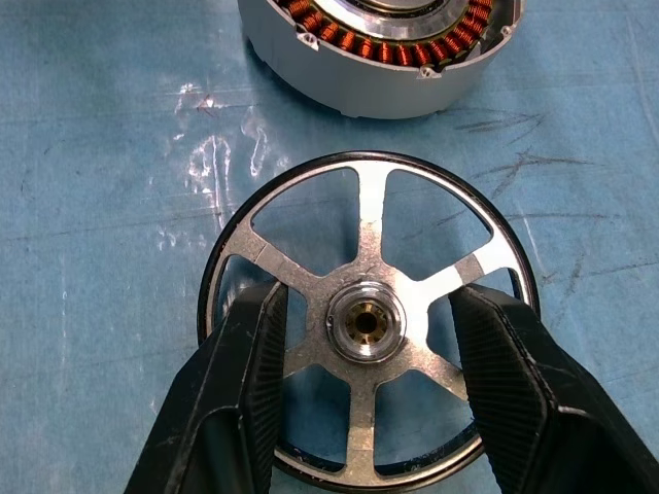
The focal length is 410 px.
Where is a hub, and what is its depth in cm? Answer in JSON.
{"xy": [365, 314], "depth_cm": 9.5}
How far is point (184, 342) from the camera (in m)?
0.11
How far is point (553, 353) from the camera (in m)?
0.07
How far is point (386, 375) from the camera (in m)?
0.10
